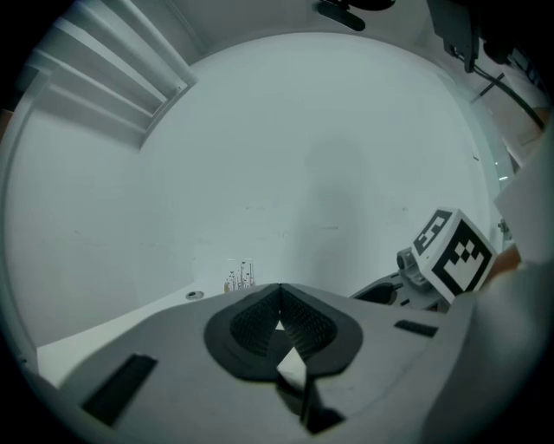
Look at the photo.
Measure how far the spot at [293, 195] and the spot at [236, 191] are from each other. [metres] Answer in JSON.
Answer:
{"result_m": 0.210}
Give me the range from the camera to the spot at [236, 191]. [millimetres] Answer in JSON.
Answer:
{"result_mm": 463}
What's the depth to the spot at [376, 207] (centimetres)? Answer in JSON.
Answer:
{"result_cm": 37.2}
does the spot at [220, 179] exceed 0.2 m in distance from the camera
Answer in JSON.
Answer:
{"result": true}
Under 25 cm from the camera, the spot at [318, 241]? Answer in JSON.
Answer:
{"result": false}
